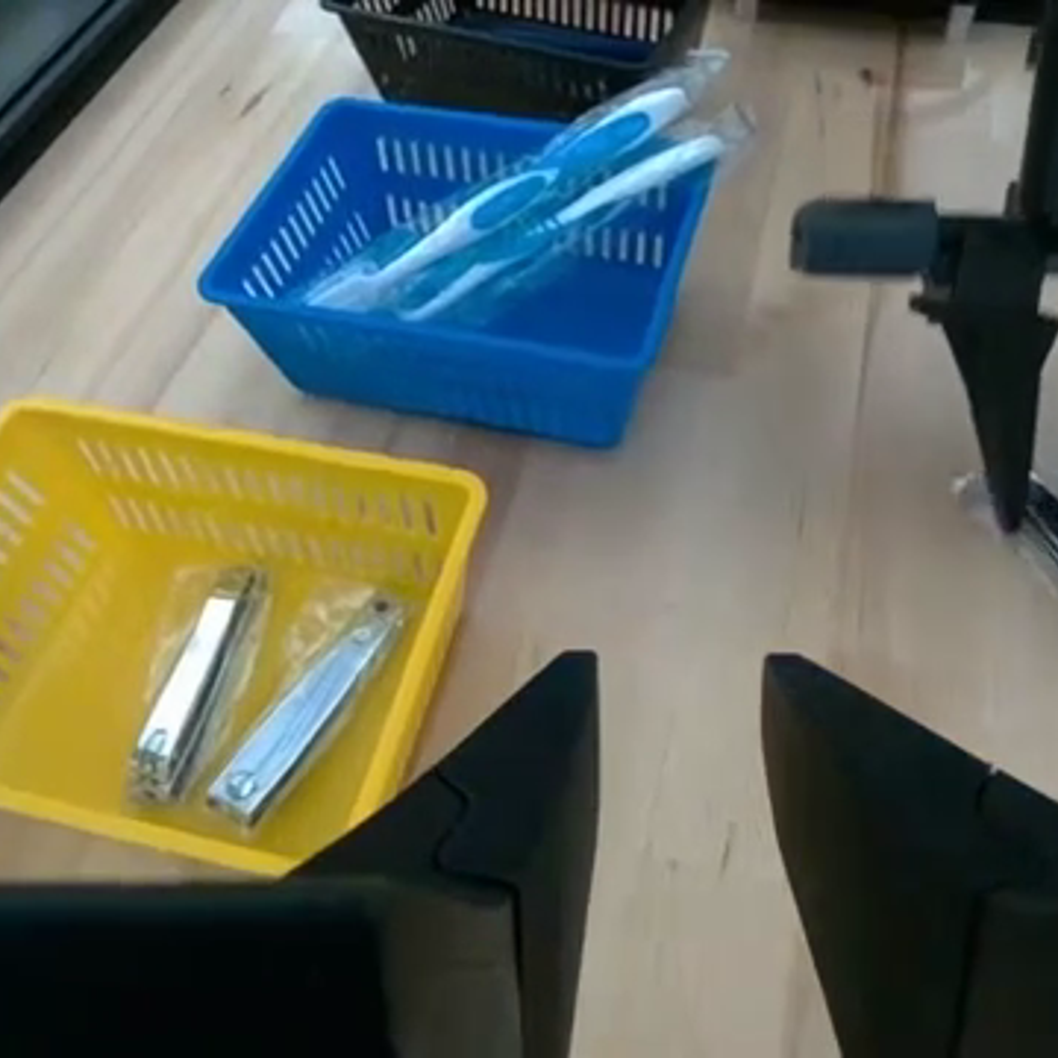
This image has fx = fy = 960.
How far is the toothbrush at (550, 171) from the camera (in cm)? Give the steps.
True size ≈ 14.3 cm
Opposite edges: (328, 307), (682, 92)
Size in the image = √((682 - 328)² + (307 - 92)²) = 414 px
Depth = focal length × true size / size in the image = 960 × 14.3 / 414 = 33.2 cm
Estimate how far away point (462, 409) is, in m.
0.336
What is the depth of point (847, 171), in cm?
42.1
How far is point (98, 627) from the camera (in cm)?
30.2
